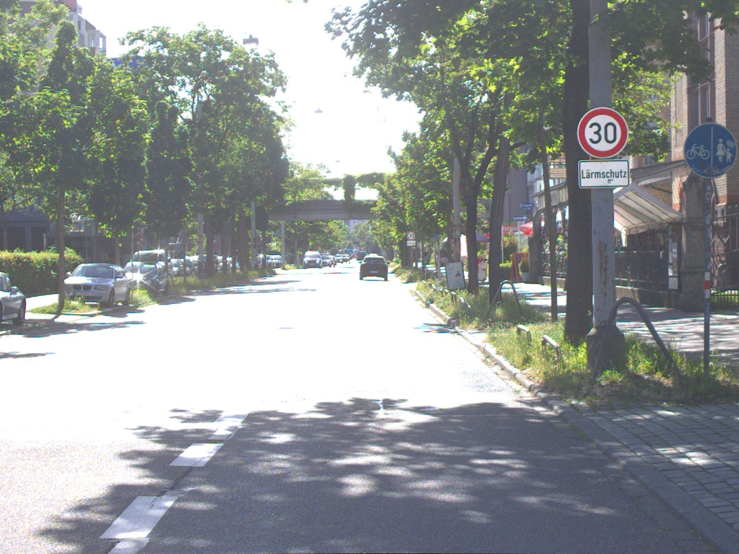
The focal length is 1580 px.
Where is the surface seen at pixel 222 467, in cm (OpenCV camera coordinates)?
(-109, 140, 1174)

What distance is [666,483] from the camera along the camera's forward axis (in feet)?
34.6

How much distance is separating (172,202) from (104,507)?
60.2 meters

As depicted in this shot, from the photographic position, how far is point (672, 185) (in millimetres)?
62693

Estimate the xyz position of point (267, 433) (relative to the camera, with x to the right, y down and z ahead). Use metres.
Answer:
(-0.90, 1.38, 14.02)

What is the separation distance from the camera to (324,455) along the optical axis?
12390mm

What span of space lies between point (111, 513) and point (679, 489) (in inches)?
144

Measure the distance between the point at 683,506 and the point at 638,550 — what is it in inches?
54.3

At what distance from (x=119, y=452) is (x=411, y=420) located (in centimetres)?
329

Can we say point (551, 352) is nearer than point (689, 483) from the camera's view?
No

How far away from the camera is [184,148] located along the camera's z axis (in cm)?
6974

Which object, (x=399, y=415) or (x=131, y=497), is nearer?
(x=131, y=497)

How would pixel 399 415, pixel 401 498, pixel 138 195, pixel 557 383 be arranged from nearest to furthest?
pixel 401 498 → pixel 399 415 → pixel 557 383 → pixel 138 195

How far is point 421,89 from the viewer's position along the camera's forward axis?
4683 cm

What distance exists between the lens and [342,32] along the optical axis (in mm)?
19714

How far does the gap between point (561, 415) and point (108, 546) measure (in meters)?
7.75

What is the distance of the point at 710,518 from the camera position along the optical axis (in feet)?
29.8

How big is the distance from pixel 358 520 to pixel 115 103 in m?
39.7

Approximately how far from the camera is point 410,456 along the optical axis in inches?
484

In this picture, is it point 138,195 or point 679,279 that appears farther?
point 138,195

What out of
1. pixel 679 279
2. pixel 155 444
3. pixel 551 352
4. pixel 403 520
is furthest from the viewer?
pixel 679 279

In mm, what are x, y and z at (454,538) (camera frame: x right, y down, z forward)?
(465, 1426, 8660)

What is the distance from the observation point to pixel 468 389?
18.6 meters
